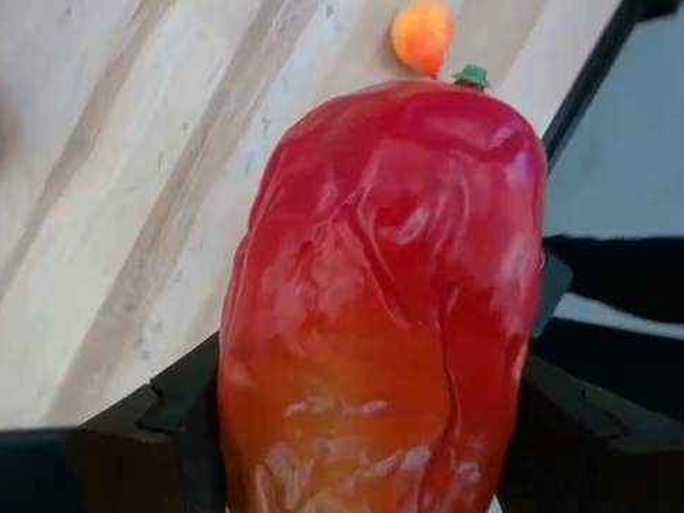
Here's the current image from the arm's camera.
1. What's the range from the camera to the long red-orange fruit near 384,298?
2.7 inches
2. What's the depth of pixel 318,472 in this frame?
2.7 inches
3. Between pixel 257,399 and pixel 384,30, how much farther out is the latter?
7.2 inches
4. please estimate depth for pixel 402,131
2.9 inches
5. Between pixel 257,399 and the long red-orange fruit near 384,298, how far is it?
1.0 inches
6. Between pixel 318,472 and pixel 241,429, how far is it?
0.5 inches
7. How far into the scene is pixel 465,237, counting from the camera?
2.8 inches
